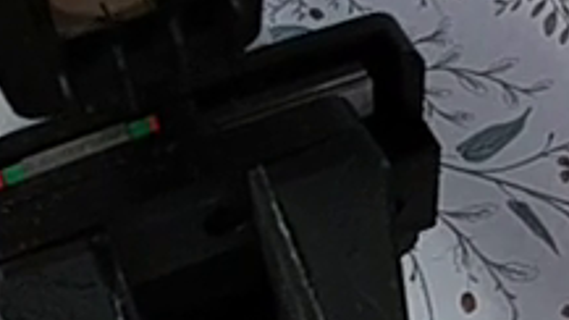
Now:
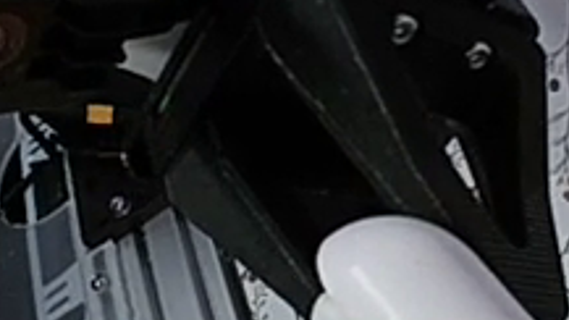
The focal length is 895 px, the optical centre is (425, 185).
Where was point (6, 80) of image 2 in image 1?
moved
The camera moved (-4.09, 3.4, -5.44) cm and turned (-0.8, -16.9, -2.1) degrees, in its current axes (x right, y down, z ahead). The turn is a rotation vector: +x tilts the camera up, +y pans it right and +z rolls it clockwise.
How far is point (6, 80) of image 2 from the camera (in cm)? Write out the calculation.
Same point in image 1: it moved, so can't triangulate
Depth by eye ≈ 14.8 cm
